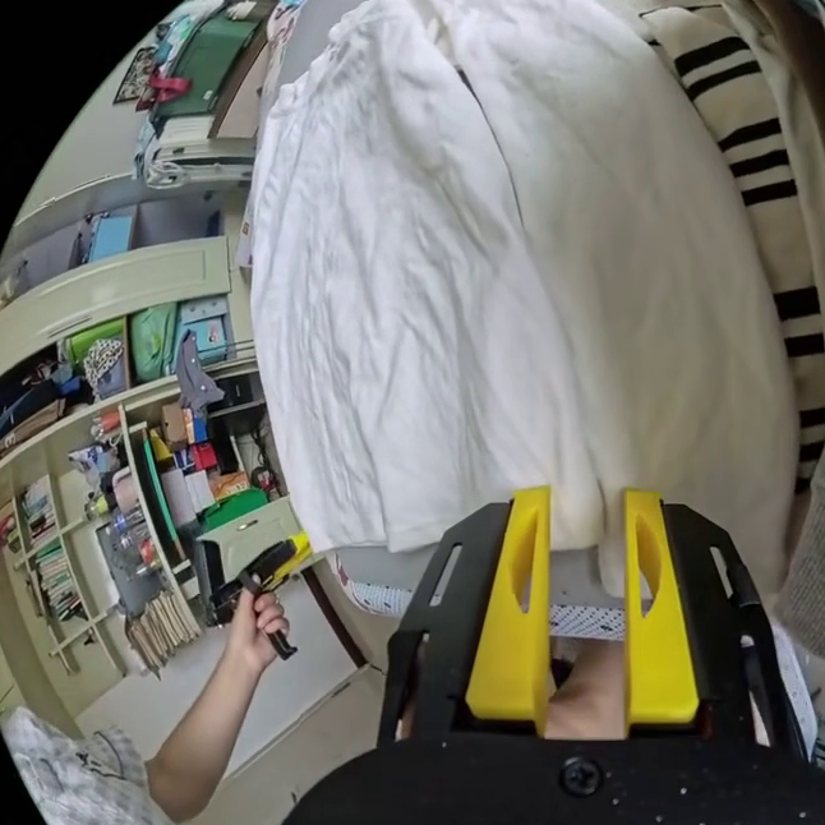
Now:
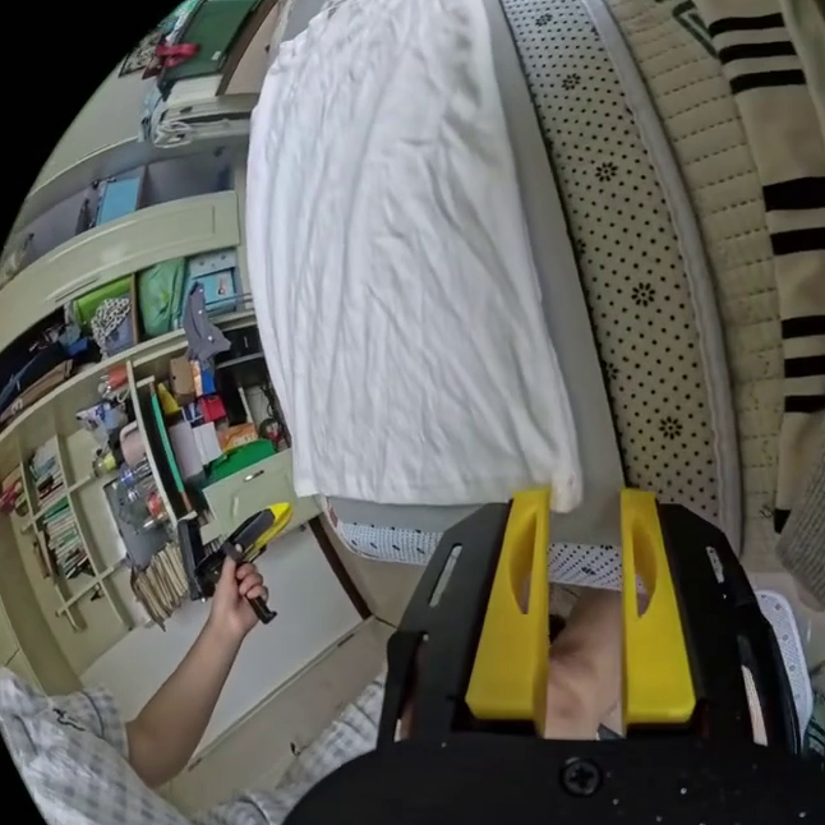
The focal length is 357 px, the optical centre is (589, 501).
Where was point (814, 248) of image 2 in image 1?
[804, 353]
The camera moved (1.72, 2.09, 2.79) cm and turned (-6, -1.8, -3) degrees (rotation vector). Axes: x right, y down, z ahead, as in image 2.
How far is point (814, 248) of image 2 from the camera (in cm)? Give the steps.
In image 1: (804, 353)
Lens distortion: too large to triangulate
Depth by eye ≈ 9.8 cm
